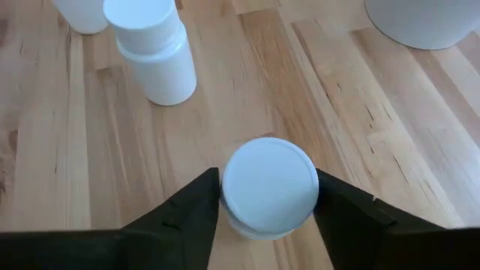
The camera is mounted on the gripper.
If a loop walks image rows from top to bottom, which of the bottle near 144,19 or the cap near 271,179 does it hit first?
Answer:
the bottle
If the bottle near 144,19 were pushed a little toward the left edge of the frame, would it get farther from the centre?
Answer:
yes
Looking at the front of a transparency of this image, is the bottle near 144,19 on the left or right of the cap near 271,179?
Answer:
left
